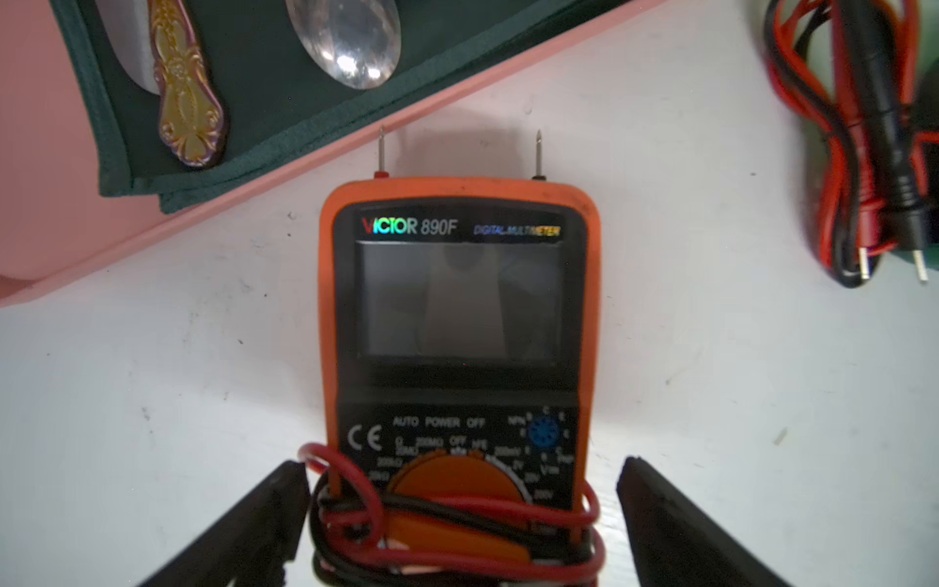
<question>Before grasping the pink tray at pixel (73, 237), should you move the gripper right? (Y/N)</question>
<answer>N</answer>
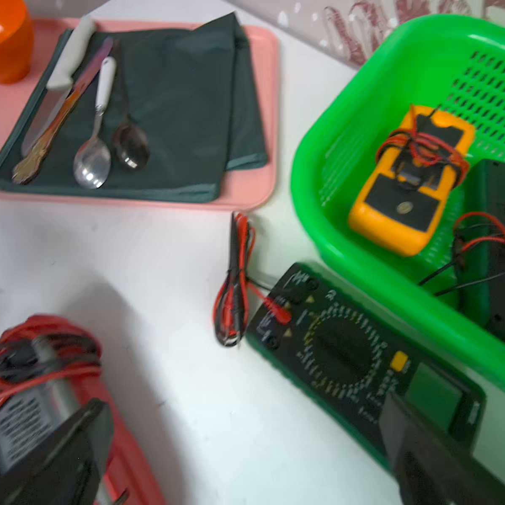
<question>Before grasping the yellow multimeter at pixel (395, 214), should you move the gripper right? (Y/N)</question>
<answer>Y</answer>
